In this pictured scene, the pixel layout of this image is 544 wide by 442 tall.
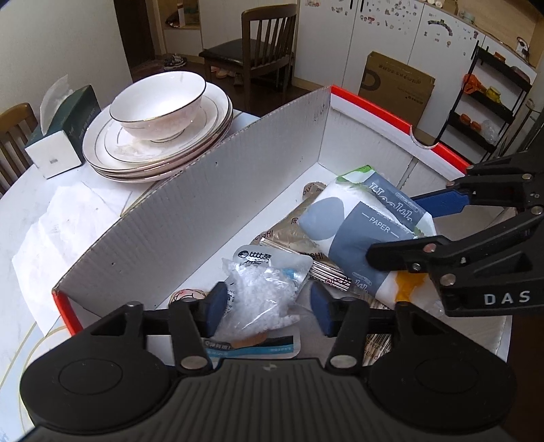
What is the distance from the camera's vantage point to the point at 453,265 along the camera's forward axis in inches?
3.51

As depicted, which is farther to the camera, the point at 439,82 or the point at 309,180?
the point at 439,82

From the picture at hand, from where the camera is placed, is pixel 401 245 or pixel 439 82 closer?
pixel 401 245

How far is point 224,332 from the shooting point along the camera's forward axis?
0.453 ft

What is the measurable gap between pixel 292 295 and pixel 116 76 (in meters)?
1.23

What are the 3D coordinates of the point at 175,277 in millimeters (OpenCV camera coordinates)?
(-78, 42, 199)

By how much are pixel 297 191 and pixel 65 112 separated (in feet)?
1.17

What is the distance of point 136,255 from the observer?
14.7cm

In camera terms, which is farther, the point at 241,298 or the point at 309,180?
the point at 309,180

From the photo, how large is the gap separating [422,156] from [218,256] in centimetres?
20.6

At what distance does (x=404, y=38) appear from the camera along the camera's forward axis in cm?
107.2

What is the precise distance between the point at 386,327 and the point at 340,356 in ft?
0.12

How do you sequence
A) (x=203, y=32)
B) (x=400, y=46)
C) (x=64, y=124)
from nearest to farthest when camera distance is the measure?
(x=64, y=124), (x=400, y=46), (x=203, y=32)

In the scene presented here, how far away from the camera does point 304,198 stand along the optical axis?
10.26 inches

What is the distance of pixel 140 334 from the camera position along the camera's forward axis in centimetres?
6.9

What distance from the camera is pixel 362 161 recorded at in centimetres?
25.0

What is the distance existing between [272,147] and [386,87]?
1.50 m

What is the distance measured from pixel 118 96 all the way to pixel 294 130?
0.704 feet

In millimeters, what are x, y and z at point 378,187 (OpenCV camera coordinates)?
(70, -25, 154)

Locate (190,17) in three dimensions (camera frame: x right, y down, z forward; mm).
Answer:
(-761, -2014, 1751)

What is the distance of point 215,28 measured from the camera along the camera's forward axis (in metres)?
1.71

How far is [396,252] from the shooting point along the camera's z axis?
0.13m

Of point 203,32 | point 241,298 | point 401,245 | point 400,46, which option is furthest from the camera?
point 203,32
